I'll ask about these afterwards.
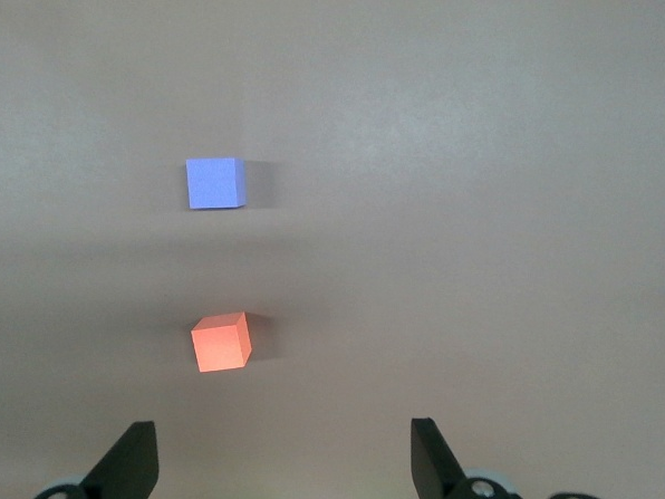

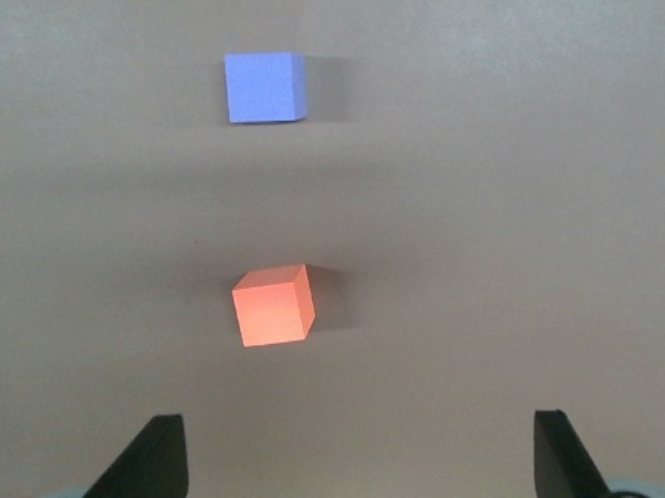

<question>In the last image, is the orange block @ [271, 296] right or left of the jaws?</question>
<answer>left</answer>
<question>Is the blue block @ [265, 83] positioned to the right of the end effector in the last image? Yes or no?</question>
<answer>no</answer>
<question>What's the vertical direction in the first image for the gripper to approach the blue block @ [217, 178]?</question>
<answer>up</answer>
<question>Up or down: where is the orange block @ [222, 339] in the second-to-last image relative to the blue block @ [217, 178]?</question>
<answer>down</answer>
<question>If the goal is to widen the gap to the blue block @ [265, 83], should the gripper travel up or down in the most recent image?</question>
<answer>down</answer>
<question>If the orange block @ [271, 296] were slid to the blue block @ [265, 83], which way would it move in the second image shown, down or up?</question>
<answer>up</answer>
